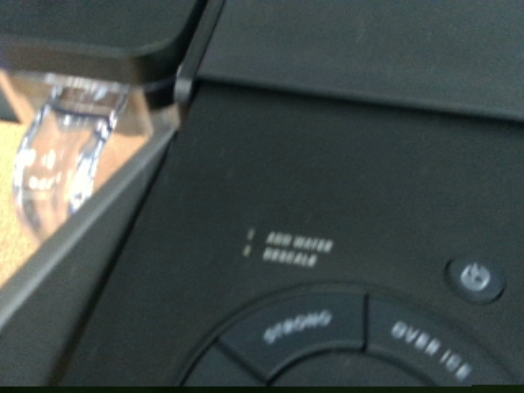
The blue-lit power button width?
1.3 centimetres.
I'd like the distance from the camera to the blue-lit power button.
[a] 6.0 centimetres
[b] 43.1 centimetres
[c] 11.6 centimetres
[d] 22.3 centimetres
c
